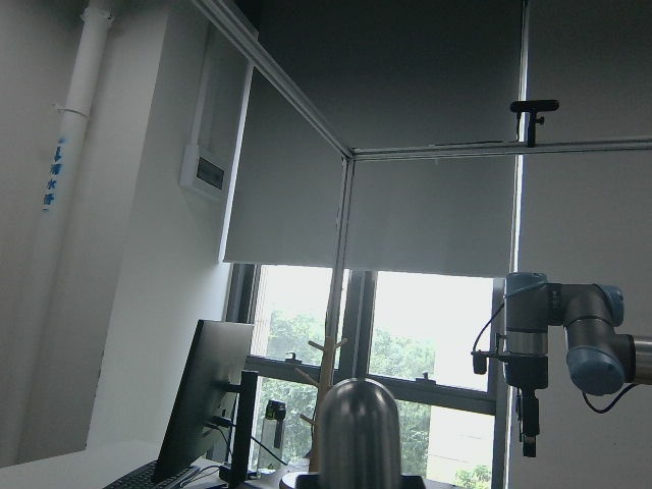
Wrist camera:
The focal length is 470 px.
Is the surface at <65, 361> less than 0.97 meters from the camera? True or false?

false

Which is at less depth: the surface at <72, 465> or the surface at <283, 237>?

surface at <72, 465>

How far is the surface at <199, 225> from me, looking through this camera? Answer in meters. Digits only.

2.81

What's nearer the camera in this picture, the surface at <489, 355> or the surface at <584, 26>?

surface at <489, 355>

